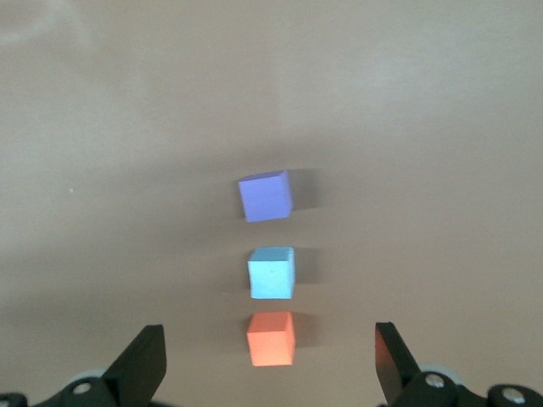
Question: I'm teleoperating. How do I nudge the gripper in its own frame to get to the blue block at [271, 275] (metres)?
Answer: 0.019m left; 0.096m down; 0.358m forward

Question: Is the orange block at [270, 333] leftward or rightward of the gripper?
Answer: left

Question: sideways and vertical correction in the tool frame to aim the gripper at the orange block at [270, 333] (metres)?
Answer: 0.023m left; 0.195m down

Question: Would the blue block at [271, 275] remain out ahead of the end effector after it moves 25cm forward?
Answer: yes

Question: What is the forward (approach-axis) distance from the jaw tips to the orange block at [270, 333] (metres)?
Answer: roughly 0.373m

